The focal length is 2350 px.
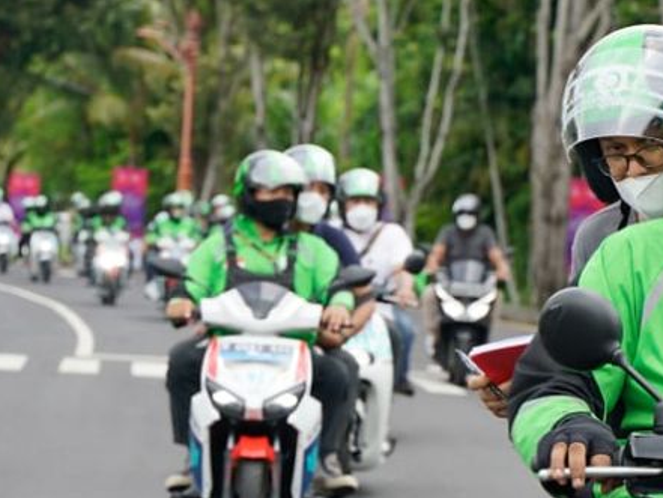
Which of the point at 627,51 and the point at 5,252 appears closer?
the point at 627,51

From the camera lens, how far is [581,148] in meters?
5.11

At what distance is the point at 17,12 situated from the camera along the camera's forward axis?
63.1 m

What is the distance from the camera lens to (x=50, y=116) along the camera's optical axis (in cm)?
7717

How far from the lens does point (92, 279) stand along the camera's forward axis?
151 feet

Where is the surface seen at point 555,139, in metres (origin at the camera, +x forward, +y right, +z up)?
(38.55, 3.68, 1.80)

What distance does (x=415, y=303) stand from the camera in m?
15.5

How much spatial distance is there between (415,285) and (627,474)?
38.3 feet

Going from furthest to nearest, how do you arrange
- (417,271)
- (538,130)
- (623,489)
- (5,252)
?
(5,252), (538,130), (417,271), (623,489)

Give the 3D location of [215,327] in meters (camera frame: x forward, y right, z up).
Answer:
(9.75, -0.48, -0.32)

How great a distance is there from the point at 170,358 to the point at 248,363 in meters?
0.44

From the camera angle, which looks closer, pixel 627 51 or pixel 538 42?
pixel 627 51

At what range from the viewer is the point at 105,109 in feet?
238

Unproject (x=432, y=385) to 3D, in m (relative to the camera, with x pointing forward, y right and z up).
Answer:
(22.63, 0.97, -1.32)

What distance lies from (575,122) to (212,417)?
178 inches

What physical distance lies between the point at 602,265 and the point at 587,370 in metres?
0.29

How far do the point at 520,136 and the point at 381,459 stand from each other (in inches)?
1460

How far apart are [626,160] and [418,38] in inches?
1812

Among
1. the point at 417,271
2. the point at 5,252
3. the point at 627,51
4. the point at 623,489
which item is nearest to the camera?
the point at 623,489

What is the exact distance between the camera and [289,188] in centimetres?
1001

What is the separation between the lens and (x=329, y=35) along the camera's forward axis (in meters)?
48.0

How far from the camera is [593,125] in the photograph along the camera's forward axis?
5003mm

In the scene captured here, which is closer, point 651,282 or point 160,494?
point 651,282
